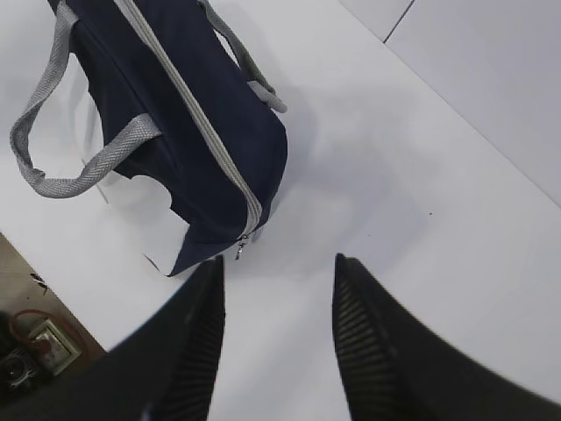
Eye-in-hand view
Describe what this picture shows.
A navy fabric bag with grey straps and a zipper sits on a white surface, with two dark gripper fingers at the bottom edge.

Is the navy lunch bag at column 188, row 123 in front of the white table at column 412, row 175, as seen from the camera?
Yes

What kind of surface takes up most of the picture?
It is a plain, smooth white surface, like a tabletop.

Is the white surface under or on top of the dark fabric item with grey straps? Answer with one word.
Under

